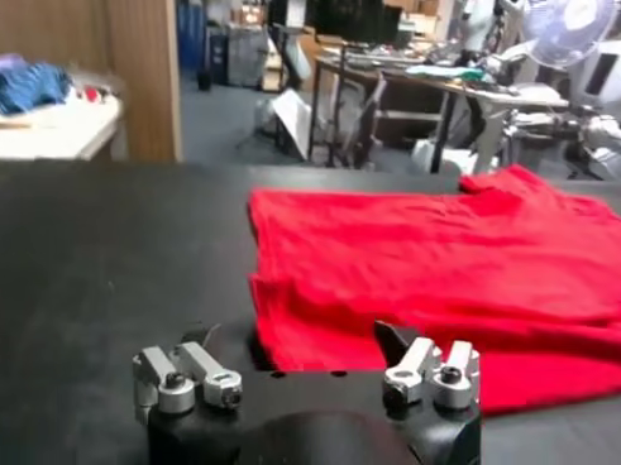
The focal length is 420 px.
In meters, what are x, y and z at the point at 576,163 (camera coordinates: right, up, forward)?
(1.265, 0.328, 2.051)

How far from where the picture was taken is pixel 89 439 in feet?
0.675

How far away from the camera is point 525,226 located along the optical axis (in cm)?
51.1

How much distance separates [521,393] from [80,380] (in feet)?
0.897

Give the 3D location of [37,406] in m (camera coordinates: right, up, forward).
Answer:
(-0.150, -0.096, 0.217)

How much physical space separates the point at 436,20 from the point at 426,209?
21.312 ft

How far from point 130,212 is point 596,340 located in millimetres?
427

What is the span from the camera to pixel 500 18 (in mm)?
2607

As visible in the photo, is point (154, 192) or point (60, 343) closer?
point (60, 343)

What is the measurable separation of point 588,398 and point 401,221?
251 mm

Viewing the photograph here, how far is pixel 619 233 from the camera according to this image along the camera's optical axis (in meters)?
0.526

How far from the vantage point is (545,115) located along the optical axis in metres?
1.718

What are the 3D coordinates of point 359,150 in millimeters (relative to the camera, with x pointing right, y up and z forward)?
(276, 461, 2378)

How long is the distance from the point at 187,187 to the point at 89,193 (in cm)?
11.3

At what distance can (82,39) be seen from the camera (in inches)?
46.00

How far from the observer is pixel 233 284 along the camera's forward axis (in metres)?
0.340

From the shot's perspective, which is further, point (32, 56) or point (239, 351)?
point (32, 56)

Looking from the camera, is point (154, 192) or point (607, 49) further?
point (607, 49)

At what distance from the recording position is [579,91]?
6.292 ft

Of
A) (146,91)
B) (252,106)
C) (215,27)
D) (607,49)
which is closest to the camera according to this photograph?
(146,91)

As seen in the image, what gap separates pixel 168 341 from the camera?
0.274m

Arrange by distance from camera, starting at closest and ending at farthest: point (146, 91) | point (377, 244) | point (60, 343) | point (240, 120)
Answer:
point (60, 343) → point (377, 244) → point (146, 91) → point (240, 120)

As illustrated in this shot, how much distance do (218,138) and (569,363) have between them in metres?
3.644
